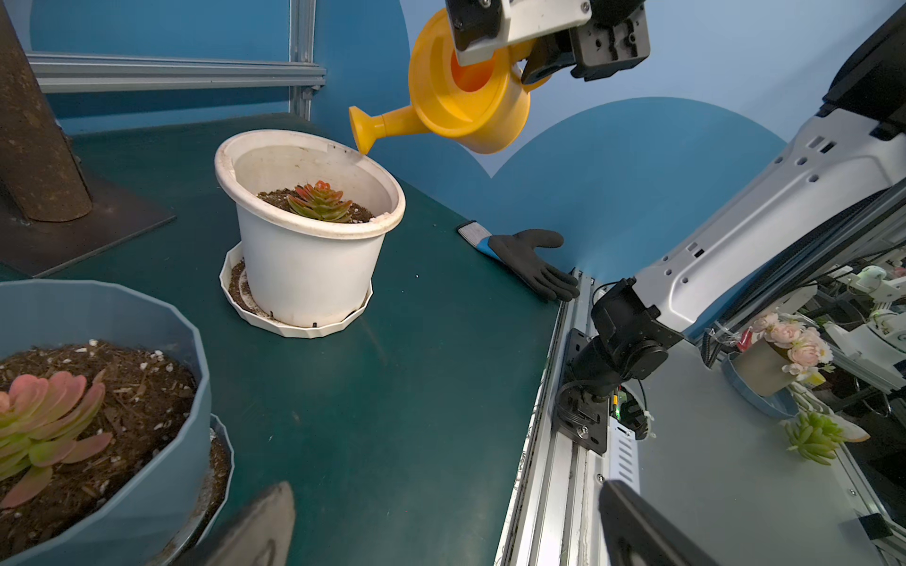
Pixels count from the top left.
Estimate the true distance between the yellow watering can at (471, 98) and the black glove at (529, 259). [cm] Tell me briefly.

roughly 33.8 cm

Distance from the white pot at (303, 274) to the succulent at (318, 201), in cm? Tell me briefly.

Close to 7.1 cm.

Quick check: width of the white pot, in cm? Tell me briefly.

Somewhere near 15.8 cm.

How do the spout and the black glove compare, which is closer to the camera? Tell me briefly.

Going with the spout.

Estimate the camera's range to the white pot. [cm] Tell me briefly.

It's roughly 29.0 cm from the lens.

Tell me the distance from the viewpoint to the succulent. [cm] Tell me briefly.

Depth: 30.9 cm.

